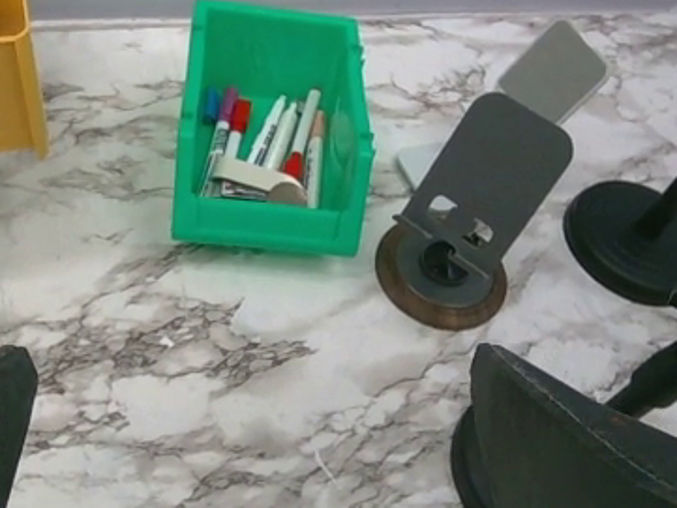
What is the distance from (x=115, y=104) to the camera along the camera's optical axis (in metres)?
0.554

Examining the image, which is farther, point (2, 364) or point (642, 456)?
point (2, 364)

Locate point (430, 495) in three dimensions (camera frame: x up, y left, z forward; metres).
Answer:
(-0.138, -0.052, 0.420)

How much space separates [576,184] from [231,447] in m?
0.363

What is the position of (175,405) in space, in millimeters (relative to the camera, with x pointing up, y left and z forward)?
(-88, 94, 417)

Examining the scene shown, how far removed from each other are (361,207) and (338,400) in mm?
122

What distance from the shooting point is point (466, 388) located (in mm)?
469

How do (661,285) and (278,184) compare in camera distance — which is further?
(661,285)

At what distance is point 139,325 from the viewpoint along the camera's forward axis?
17.48 inches

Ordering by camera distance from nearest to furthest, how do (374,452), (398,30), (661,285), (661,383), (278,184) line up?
(661,383) < (374,452) < (278,184) < (661,285) < (398,30)

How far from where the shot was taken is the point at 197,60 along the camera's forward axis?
0.484 metres

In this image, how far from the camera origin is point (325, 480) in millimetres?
411

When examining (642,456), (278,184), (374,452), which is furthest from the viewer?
(278,184)

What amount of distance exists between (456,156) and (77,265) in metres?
0.248

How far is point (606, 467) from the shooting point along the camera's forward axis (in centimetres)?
9.0

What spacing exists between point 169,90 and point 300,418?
291mm

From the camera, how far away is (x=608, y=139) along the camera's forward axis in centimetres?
65.6

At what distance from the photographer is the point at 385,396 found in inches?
17.84

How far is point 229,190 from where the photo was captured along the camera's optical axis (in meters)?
0.491

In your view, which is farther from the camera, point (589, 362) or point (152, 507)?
point (589, 362)

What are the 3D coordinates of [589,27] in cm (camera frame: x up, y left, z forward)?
(22.9, -25.2, 76.3)

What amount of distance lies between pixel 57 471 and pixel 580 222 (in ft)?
1.327

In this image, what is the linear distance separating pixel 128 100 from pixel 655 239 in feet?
1.352
